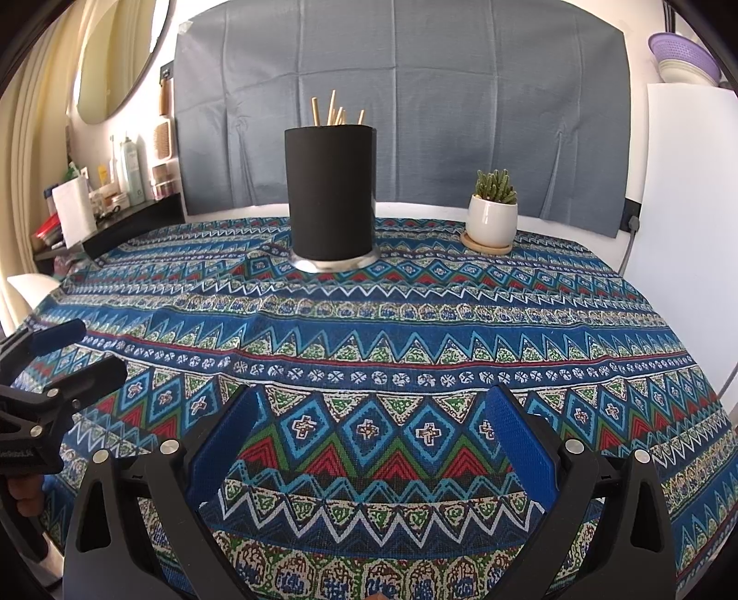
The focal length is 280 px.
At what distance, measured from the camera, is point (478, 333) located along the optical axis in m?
0.226

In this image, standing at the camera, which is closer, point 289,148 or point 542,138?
point 289,148

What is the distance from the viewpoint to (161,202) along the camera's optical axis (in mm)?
571

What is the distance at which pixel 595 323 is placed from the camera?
23.4 centimetres

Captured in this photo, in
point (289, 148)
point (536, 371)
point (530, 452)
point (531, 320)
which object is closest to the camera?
point (530, 452)

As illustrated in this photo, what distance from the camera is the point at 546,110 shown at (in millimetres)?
406

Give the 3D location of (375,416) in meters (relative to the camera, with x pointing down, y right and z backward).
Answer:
(0.064, 0.004, -0.159)

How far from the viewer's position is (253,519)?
100 mm

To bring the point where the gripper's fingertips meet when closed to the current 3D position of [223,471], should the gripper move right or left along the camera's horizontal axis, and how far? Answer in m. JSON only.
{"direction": "left", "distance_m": 0.050}

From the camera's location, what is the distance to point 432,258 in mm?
352

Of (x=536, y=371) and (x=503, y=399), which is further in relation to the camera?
(x=536, y=371)

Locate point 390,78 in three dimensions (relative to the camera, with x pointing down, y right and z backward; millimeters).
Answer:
(-463, 45, -437)

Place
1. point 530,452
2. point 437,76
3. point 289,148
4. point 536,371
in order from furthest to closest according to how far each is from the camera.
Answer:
point 437,76
point 289,148
point 536,371
point 530,452

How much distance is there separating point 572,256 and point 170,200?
0.946m

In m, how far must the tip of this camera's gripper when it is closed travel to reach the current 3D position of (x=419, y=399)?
0.056

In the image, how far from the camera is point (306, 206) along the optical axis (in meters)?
0.292

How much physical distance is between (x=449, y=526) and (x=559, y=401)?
0.389ft

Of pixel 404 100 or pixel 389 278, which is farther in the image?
pixel 404 100

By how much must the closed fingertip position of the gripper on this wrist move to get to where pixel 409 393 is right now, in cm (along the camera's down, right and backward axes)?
(1.9, 2.5, -4.6)

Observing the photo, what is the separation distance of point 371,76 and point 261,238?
1.315ft

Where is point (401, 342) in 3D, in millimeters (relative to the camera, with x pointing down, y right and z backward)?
(27, 26, -218)

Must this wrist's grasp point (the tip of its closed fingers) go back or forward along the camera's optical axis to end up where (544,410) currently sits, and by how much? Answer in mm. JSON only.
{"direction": "forward", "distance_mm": 24}

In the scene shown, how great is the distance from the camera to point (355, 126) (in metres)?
0.248

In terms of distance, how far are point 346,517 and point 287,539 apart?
0.031 meters

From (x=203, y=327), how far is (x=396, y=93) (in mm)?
545

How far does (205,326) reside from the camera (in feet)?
0.758

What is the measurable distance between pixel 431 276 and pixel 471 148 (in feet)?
1.219
